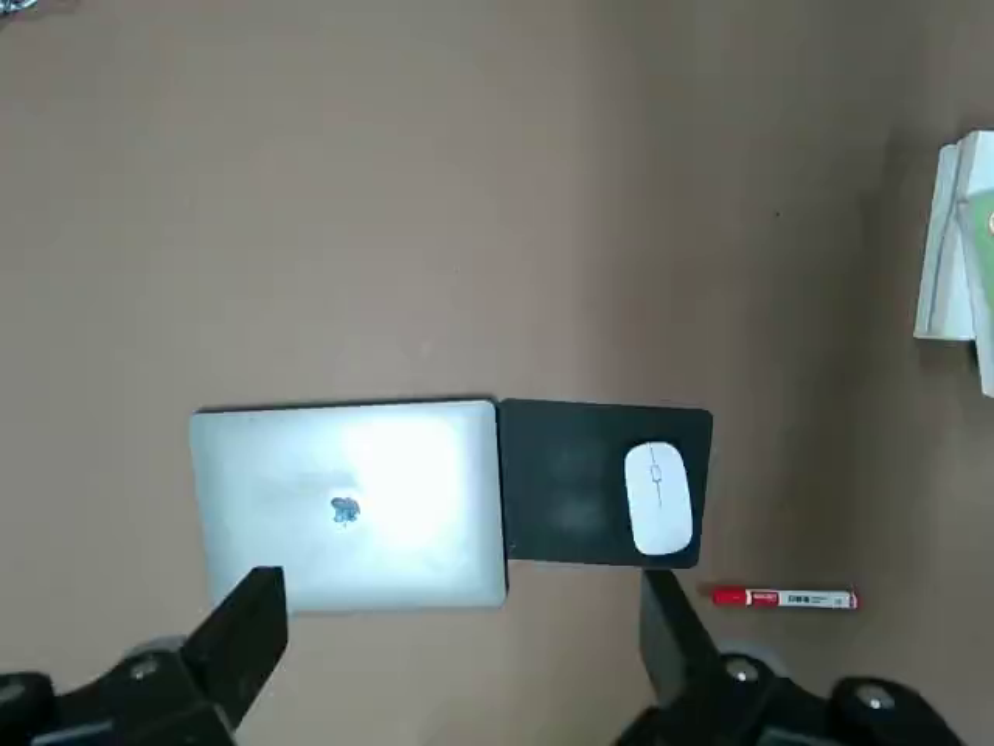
Work out how far left or right the mouse near (657, 495) is from the claw.

15.0 centimetres right

Still short of the mouse near (657, 495) after the jaws advance 20 centimetres straight ahead? (yes/no)

yes

